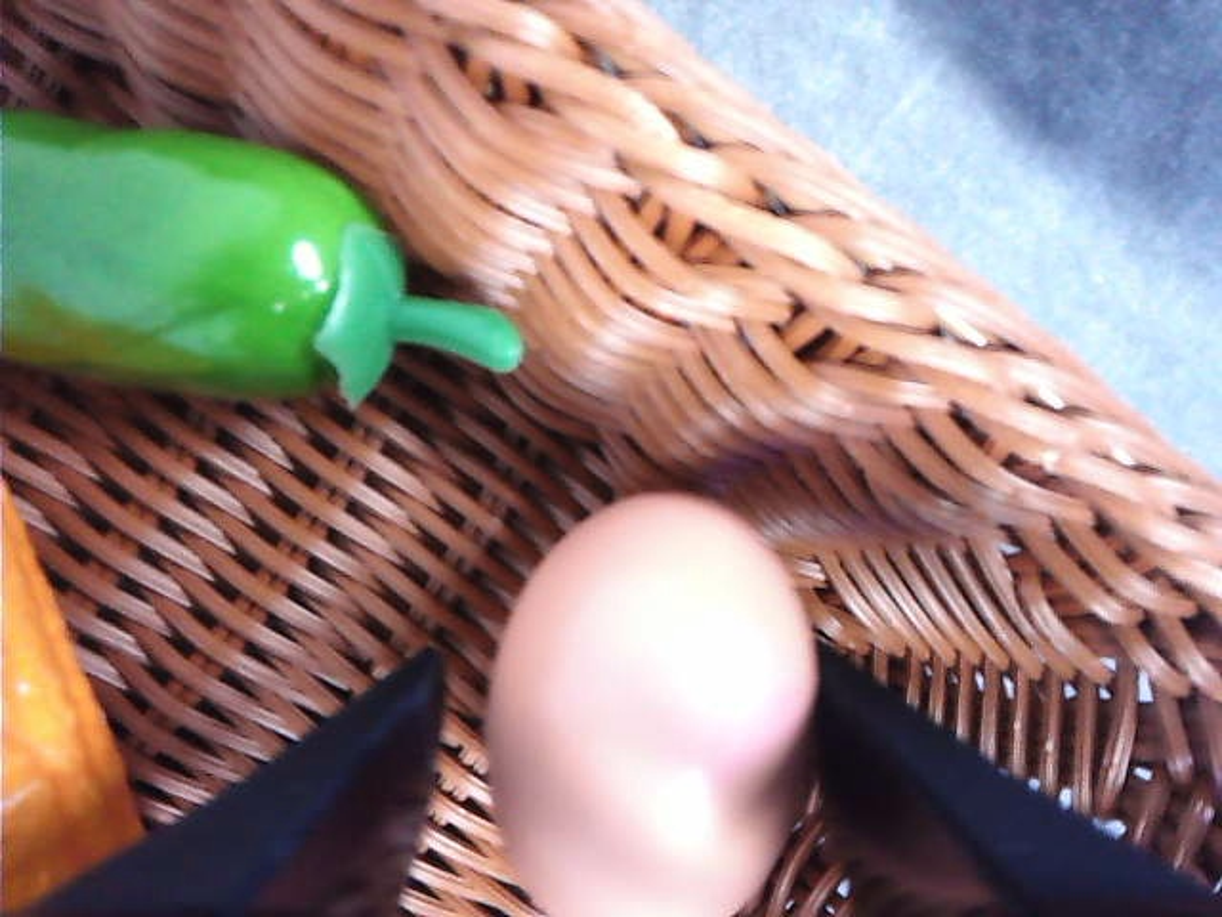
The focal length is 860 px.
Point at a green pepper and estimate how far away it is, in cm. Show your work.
Position in the image: (193, 268)
Edges: (242, 395), (272, 149)
Apparent size = √((272 − 242)² + (395 − 149)²) = 248 px
Actual size ≈ 2.9 cm
Distance = focal length × actual size / apparent size = 860 × 2.9 / 248 = 10.1 cm
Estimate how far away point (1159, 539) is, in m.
0.096
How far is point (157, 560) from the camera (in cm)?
13.5
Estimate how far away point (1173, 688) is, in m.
0.108
